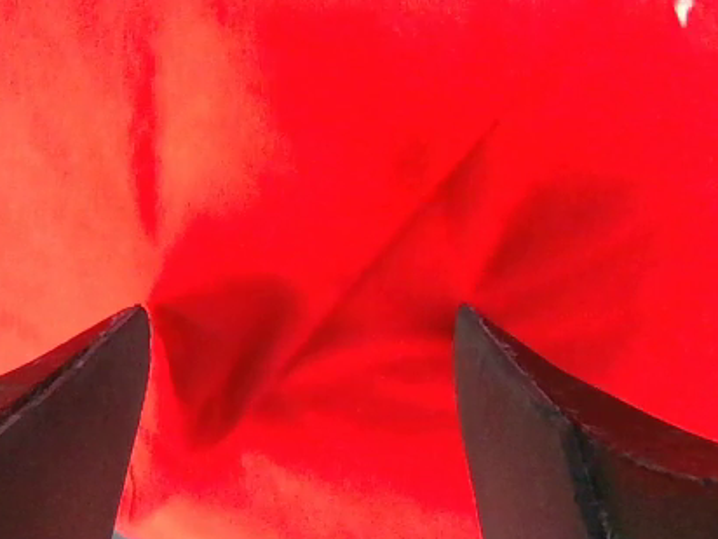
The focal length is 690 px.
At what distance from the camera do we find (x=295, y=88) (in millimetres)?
131

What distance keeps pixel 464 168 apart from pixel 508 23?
0.03 metres

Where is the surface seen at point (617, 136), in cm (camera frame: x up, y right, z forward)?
(2.5, 4.9, 13.3)

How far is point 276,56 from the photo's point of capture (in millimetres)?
129

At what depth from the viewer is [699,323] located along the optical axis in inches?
5.97

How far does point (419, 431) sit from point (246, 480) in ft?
0.16

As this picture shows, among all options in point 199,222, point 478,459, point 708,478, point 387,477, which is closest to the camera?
point 708,478

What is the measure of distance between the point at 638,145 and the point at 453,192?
0.04 metres

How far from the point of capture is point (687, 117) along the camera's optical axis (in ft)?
0.42

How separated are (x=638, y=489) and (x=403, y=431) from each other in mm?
112

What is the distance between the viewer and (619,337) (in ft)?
0.51

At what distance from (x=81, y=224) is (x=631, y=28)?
0.12 m

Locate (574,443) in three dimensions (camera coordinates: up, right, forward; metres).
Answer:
(-0.020, 0.025, 0.081)

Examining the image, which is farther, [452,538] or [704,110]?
[452,538]

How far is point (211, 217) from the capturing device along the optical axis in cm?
14.5

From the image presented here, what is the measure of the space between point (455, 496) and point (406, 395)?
3.4 cm

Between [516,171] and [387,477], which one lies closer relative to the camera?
[516,171]

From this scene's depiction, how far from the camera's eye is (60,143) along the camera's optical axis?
0.477ft

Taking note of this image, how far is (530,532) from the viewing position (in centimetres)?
9.4

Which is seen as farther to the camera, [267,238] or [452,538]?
[452,538]

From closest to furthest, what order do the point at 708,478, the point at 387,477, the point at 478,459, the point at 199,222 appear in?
the point at 708,478 < the point at 478,459 < the point at 199,222 < the point at 387,477

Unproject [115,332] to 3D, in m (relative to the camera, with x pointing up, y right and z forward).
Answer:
(-0.011, -0.045, 0.124)

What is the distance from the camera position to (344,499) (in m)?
0.18
